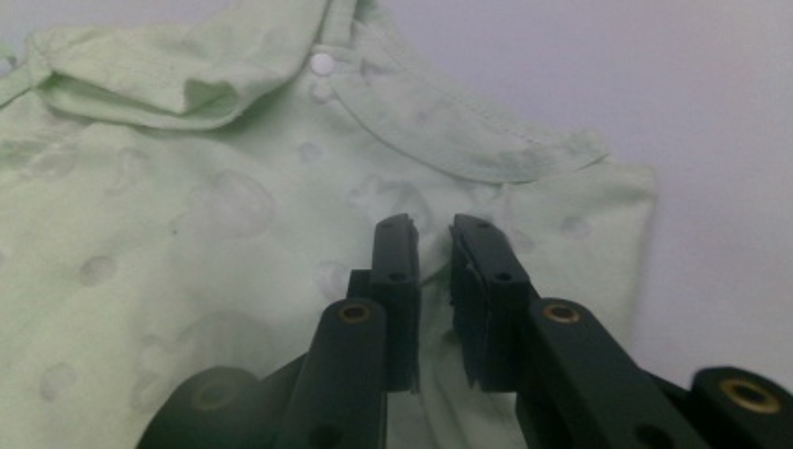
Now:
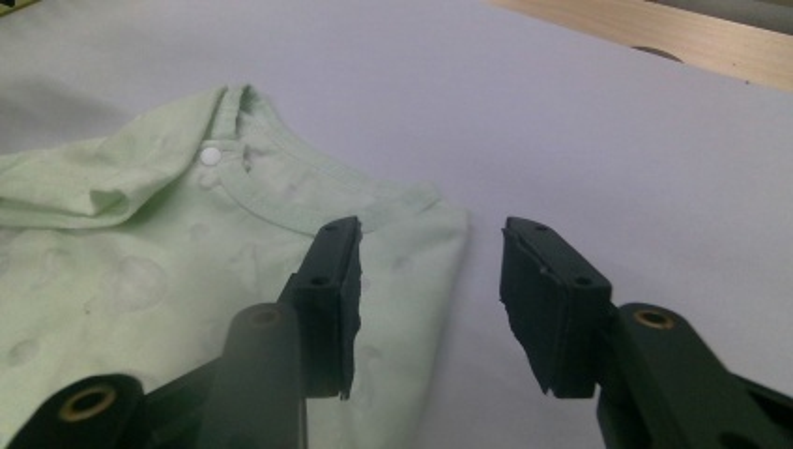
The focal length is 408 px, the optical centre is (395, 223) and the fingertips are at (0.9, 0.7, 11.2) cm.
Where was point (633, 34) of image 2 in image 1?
out of view
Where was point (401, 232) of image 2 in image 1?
[568, 186]
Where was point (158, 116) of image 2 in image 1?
[257, 8]
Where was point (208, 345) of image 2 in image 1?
[330, 292]
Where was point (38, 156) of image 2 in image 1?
[111, 34]
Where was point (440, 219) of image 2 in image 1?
[621, 175]
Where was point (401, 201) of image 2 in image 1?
[564, 148]
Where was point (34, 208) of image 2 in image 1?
[107, 96]
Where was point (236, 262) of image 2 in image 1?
[360, 196]
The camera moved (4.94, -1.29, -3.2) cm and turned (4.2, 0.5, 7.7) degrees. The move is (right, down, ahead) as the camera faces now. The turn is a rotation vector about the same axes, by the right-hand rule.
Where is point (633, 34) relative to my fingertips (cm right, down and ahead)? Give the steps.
Match in image 1: out of view, so can't triangulate
Depth by eye ≈ 27.4 cm
Right of the camera ≈ 16.1 cm
Down from the camera ≈ -12.9 cm
Offset = (right, down, depth) - fingertips = (16.1, -12.9, 27.4) - (0.9, 0.7, 11.2) = (15.2, -13.6, 16.2) cm
Is that point where the fingertips would close? no
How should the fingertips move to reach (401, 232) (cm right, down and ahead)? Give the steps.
Match in image 1: (568, 186)
Lens distortion: small
Corrected for the turn = (568, 186) rotated by (-4.2, -0.5, -7.7) degrees = (558, 194)
Disparity in x = 558 - 401 = 157 px
Pixels from centre = 558 - 395 = 163 px
Depth = (focal length · move right - pixels from centre · move ahead) / disparity = (408 · 4.94 - 163 · (-3.2)) / 157 = (2015.52 - (-521.6)) / 157 = 2537.12 / 157 = 16.2 cm
Right of the camera = (x - centre x) · depth / focal length = (401 - 395) · 16.2 / 408 = 0.2 cm
Down from the camera = (y - centre y) · depth / focal length = (232 - 223) · 16.2 / 408 = 0.4 cm
Offset = (right, down, depth) - fingertips = (0.2, 0.4, 16.2) - (0.9, 0.7, 11.2) = (-0.7, -0.3, 5.0) cm
Is that point where the fingertips would close? no
